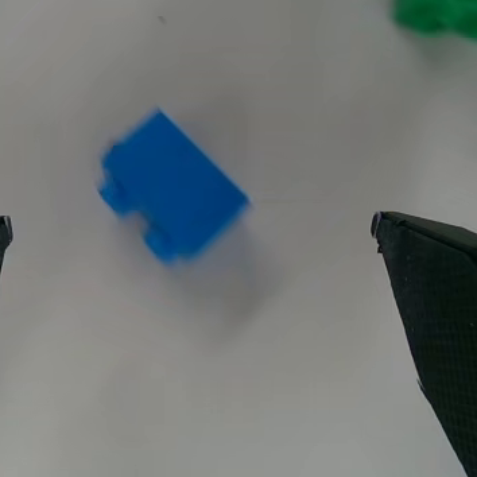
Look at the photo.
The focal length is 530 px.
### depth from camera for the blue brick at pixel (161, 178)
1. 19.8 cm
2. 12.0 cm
2

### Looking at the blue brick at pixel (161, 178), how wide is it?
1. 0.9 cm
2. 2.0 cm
2

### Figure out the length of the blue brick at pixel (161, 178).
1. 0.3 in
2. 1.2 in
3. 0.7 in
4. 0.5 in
2

